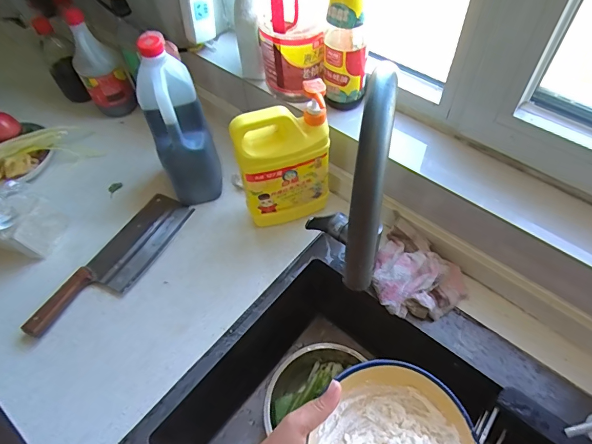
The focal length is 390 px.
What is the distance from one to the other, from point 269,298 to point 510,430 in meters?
0.422

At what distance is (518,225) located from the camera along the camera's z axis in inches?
21.13

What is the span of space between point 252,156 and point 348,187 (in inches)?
8.31

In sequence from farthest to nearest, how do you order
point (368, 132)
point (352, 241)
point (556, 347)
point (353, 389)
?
point (556, 347) > point (353, 389) > point (352, 241) > point (368, 132)

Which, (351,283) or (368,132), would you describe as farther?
(351,283)

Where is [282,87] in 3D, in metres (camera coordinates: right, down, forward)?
(-0.021, -0.228, 0.670)

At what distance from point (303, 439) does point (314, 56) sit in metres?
0.535

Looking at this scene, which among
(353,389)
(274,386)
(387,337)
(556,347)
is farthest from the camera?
(387,337)

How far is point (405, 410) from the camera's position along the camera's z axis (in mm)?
428

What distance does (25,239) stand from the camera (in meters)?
0.696

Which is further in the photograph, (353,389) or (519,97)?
(519,97)

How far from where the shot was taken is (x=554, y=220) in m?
0.531

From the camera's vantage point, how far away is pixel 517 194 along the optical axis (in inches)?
21.93

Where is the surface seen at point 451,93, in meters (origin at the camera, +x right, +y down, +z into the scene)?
(0.238, -0.195, 0.579)

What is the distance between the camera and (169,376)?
0.568m

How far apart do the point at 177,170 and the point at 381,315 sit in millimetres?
510

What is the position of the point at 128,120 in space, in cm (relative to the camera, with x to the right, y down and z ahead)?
(-38.7, -23.6, 94.4)

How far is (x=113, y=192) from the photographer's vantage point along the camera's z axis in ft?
2.603

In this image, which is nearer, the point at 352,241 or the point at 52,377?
the point at 352,241

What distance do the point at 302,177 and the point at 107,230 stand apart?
396 millimetres

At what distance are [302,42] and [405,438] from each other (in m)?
0.555

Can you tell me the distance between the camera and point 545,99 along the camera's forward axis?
0.523m

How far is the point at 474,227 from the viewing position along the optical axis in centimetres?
59.7
